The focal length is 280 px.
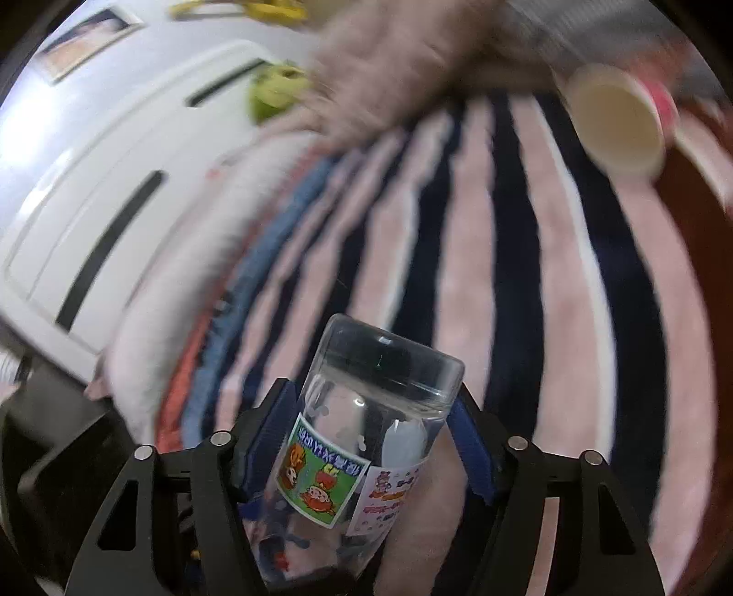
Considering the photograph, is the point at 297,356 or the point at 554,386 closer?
the point at 554,386

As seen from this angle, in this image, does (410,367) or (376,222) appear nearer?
(410,367)

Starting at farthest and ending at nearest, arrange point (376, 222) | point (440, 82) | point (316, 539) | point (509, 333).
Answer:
point (440, 82) > point (376, 222) > point (509, 333) > point (316, 539)

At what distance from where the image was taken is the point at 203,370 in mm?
301

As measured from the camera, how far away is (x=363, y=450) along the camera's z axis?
0.084 meters

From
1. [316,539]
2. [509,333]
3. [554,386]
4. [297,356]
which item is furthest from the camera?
[297,356]

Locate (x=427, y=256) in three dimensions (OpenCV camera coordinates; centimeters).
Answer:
(4.5, -4.1, 19.8)

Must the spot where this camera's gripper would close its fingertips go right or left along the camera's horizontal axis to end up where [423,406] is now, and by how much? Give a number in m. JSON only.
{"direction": "right", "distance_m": 0.018}

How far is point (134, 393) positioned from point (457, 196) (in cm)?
39.7

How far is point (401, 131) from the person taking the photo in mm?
376

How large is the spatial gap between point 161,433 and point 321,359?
0.992 feet

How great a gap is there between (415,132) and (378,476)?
1.385 feet

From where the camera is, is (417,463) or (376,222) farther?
(376,222)

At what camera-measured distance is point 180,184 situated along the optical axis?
0.652m

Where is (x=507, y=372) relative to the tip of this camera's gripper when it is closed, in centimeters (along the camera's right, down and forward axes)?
(7.3, -0.6, 0.2)

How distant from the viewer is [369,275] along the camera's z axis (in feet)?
0.730

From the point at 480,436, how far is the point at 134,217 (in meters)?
0.878

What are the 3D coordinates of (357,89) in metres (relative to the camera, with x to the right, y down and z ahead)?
(-0.014, -0.374, 0.363)

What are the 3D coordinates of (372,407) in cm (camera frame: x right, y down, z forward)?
(0.2, 3.1, 8.9)

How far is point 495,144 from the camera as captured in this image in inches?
8.86

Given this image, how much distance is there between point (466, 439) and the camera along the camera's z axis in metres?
0.085

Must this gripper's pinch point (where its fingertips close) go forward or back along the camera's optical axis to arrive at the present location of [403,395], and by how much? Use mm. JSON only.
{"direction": "back", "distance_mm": 38}

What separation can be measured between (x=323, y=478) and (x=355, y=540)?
35mm

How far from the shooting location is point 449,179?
230 mm

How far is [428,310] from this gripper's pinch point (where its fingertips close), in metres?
0.071

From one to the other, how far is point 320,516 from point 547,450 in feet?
0.334

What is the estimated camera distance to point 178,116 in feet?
2.013
